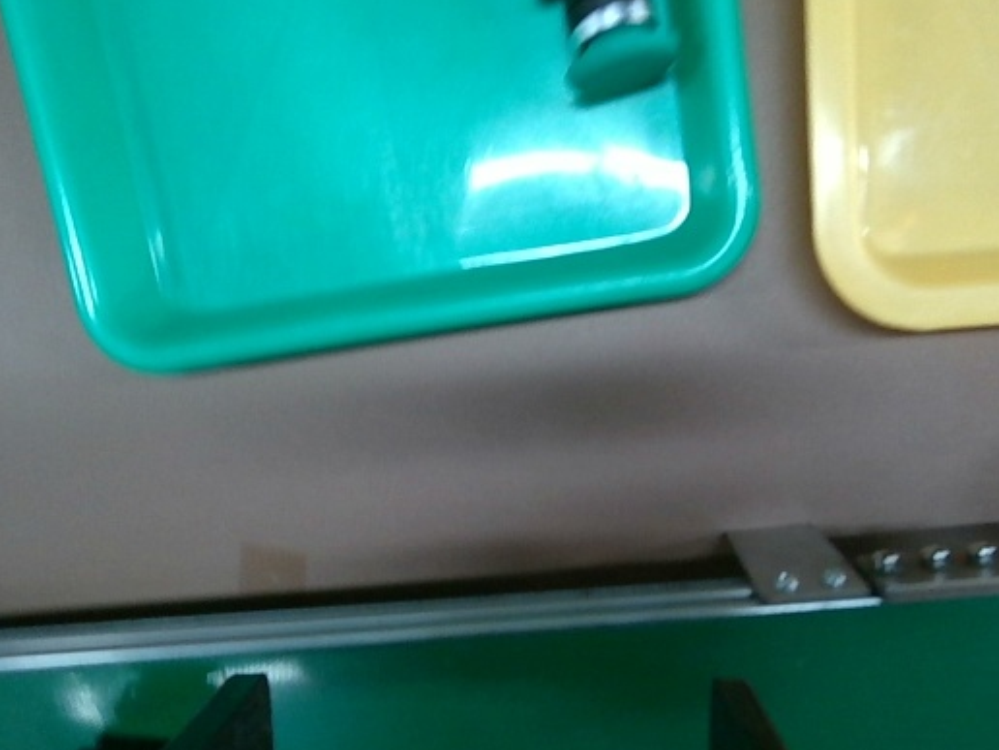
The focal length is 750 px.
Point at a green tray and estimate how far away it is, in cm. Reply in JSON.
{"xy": [302, 156], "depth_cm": 28.4}
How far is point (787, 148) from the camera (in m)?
0.27
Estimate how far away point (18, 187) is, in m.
0.30
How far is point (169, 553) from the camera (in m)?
0.32
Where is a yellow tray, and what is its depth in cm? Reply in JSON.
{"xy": [988, 88], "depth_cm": 25.7}
